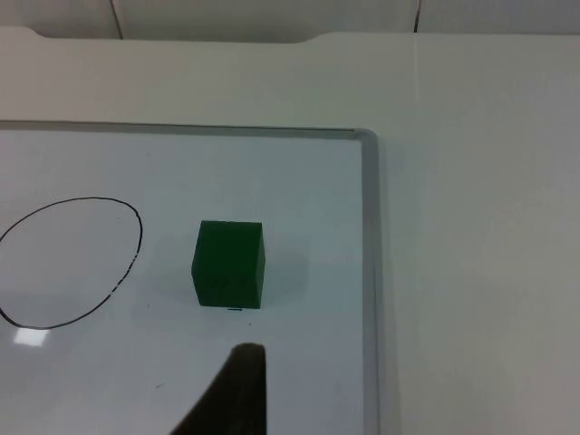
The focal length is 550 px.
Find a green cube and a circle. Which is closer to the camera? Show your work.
Green cube: pixel (228, 265), depth: about 39.7 cm
Circle: pixel (63, 239), depth: about 48.7 cm
Depths: 39.7 < 48.7
Closer to the camera: green cube
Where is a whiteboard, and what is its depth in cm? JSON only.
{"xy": [125, 366], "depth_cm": 40.4}
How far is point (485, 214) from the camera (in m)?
0.49
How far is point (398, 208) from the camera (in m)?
0.50
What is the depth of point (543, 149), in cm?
54.8
